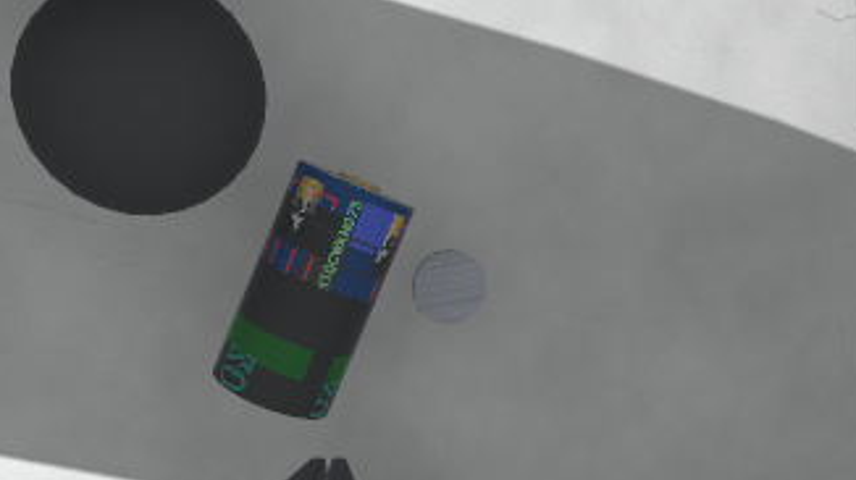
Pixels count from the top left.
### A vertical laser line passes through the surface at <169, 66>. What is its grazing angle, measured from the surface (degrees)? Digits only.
67

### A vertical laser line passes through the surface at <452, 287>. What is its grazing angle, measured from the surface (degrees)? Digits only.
90

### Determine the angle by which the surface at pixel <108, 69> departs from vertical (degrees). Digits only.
81

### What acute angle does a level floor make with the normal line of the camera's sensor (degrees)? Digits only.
79

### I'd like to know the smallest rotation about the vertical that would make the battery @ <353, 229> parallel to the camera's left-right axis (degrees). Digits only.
67

